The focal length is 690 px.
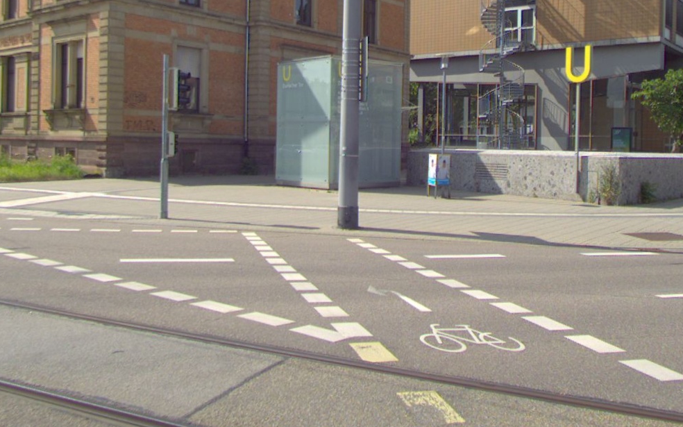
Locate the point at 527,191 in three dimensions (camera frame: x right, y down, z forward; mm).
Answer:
(5809, -648, 21482)

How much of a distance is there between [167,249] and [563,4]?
38.2 metres

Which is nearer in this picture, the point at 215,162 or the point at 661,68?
the point at 215,162

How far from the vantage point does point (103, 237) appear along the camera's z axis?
11.5 m

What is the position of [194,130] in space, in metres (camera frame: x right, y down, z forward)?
(-6.11, -3.32, 28.42)

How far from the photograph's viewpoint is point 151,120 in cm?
2687

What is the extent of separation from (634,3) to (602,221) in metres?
29.2

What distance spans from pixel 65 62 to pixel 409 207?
59.6 ft

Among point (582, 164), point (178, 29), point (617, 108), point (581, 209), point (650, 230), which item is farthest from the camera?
point (617, 108)

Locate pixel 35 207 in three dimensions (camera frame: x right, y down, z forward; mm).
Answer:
(-7030, -132, 15911)

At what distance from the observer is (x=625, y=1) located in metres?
39.8

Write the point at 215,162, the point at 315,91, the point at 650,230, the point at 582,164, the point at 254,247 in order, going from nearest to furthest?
the point at 254,247 → the point at 650,230 → the point at 582,164 → the point at 315,91 → the point at 215,162

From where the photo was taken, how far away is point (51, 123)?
28.0 meters

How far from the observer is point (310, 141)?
22.6m

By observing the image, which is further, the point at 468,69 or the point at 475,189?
the point at 468,69

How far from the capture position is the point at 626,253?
11.4 meters

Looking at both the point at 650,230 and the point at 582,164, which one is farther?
the point at 582,164

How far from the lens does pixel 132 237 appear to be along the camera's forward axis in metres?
11.4

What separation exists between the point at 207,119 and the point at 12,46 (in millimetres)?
10856

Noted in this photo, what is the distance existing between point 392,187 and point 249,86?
10704 mm

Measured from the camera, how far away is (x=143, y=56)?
26.3m

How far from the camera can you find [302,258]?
9666 mm

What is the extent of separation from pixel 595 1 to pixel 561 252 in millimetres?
34486
